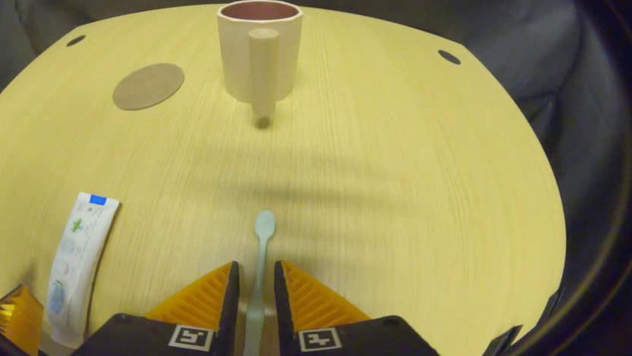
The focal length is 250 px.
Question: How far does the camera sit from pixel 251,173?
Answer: Approximately 189 mm

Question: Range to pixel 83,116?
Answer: Approximately 187 mm

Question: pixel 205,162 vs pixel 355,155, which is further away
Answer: Pixel 355,155

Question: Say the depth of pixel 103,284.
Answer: Approximately 116 mm

